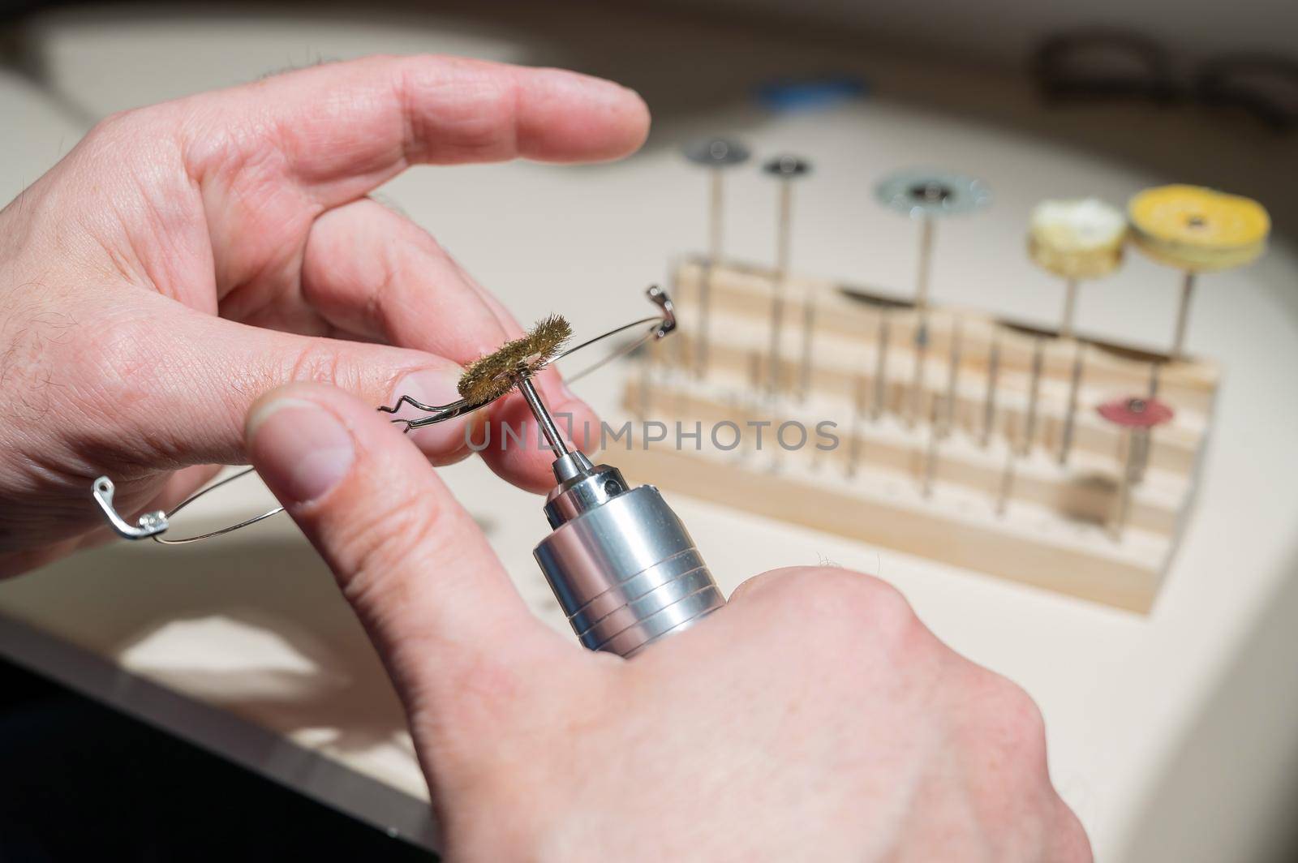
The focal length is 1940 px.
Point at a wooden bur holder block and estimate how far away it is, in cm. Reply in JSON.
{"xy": [928, 443], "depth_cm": 44.9}
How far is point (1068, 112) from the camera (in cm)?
63.2
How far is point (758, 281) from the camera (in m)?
0.480
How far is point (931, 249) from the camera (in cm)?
55.0
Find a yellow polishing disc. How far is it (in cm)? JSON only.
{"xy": [1198, 227], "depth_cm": 43.1}
